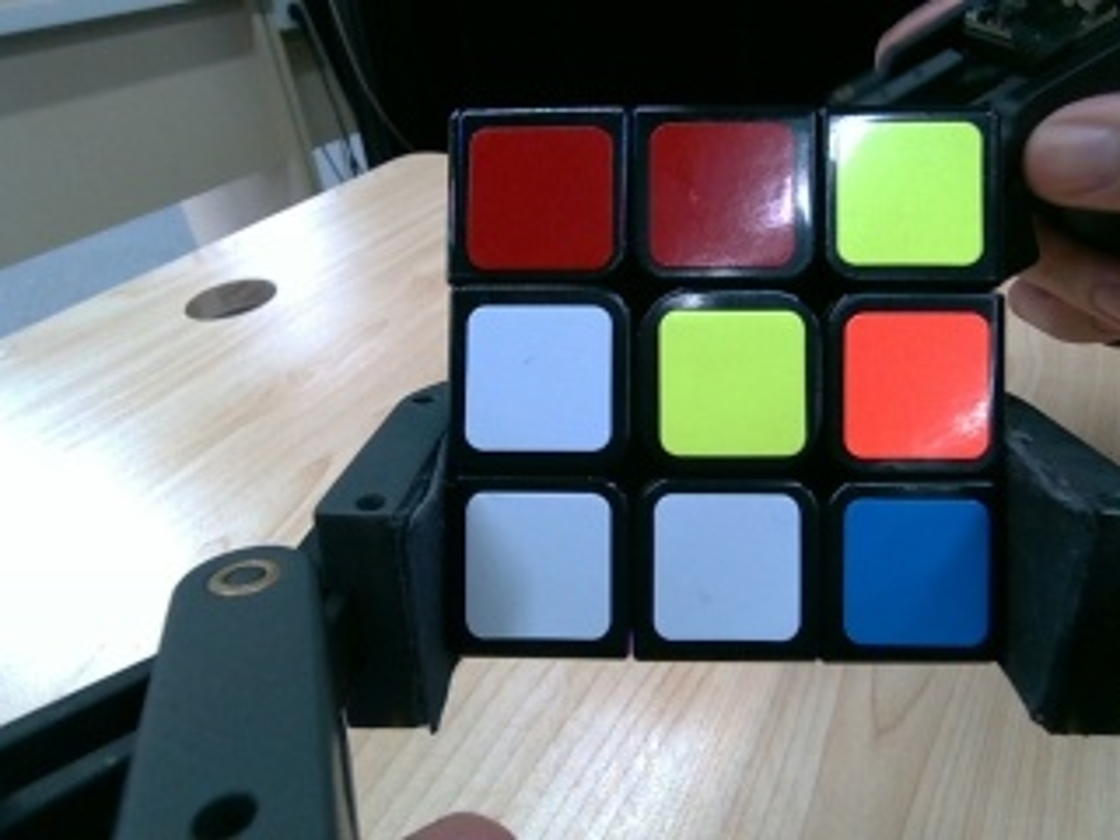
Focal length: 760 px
Width-wise, the scrambled puzzle cube comes in at 59 millimetres.
